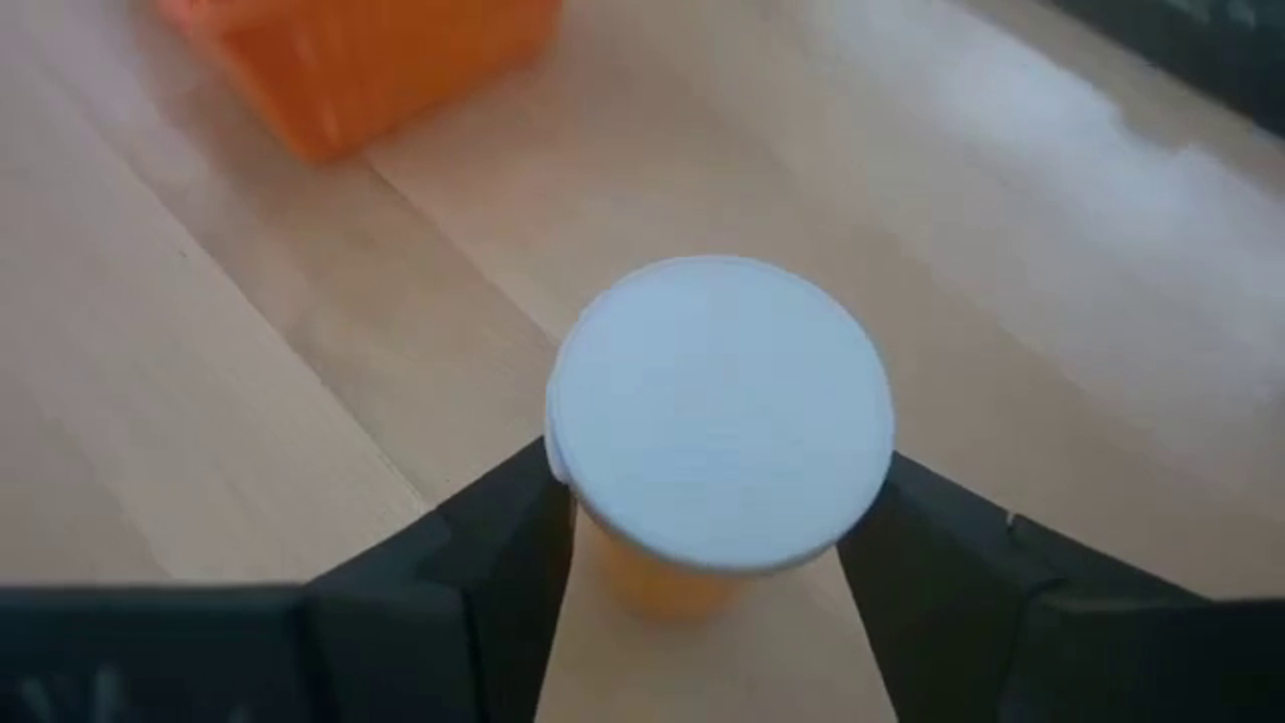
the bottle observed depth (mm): 89
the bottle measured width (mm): 47
